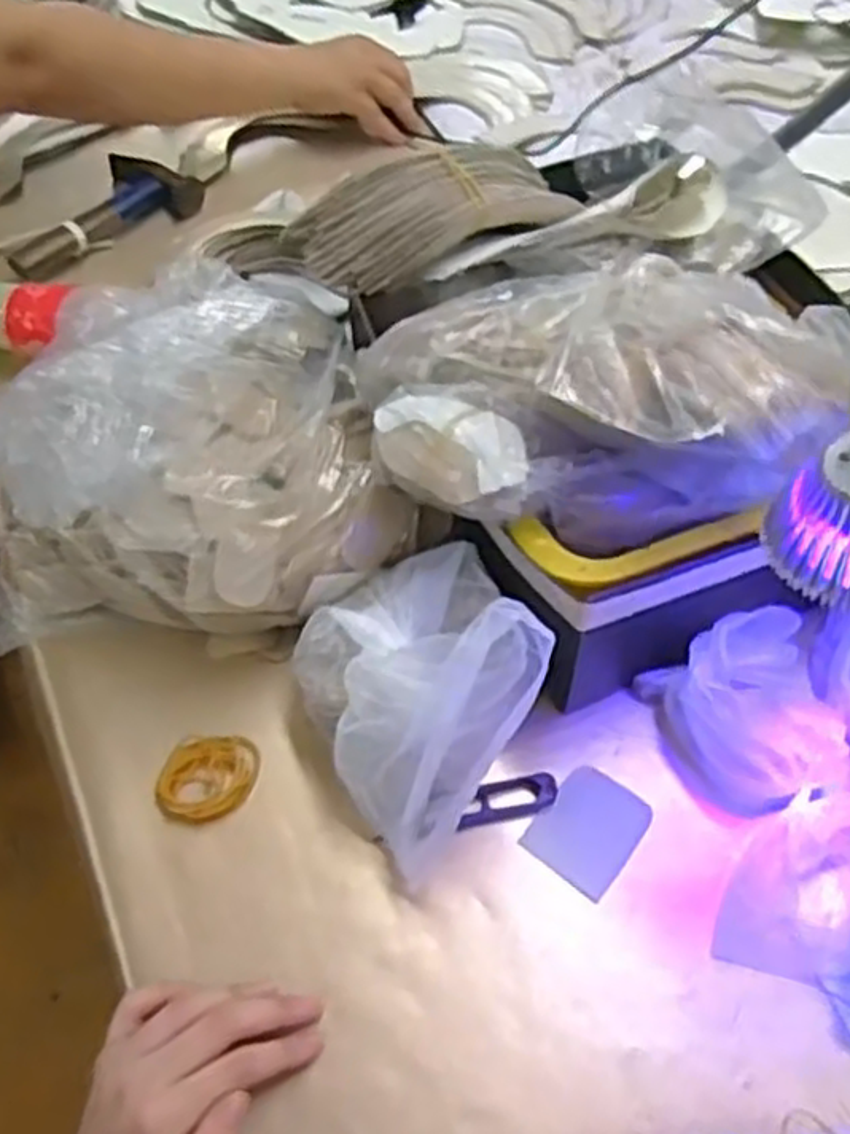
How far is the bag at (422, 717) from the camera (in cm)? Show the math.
Edge pixels: (315, 610), (460, 822)
Physical size ≈ 13.8 cm
Apparent size = √((460 - 315)² + (822 - 610)²) = 257 px
Focal length ≈ 1050 px
Distance from the camera = focal length × physical size / apparent size = 1050 × 13.8 / 257 = 56.4 cm
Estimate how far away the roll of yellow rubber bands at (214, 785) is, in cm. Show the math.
Edge pixels: (156, 780), (257, 779)
Physical size ≈ 5.7 cm
Apparent size = √((257 - 156)² + (780 - 779)²) = 101 px
Distance from the camera = focal length × physical size / apparent size = 1050 × 5.7 / 101 = 59.3 cm
